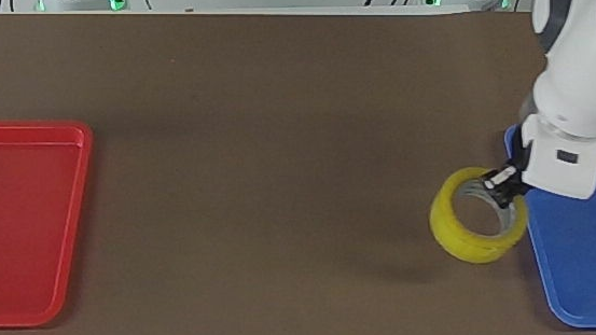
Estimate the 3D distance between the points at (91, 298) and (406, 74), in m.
0.643
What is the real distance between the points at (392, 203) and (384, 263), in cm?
10.4
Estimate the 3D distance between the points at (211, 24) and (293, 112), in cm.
25.5
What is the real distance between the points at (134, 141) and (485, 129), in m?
0.578
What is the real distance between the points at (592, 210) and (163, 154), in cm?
66.7
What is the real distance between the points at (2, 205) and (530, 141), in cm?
75.2
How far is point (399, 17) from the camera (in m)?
1.251
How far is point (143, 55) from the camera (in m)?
1.183
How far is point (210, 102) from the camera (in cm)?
112.2
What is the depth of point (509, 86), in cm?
114.4
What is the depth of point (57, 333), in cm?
88.3
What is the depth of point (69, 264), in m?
0.929
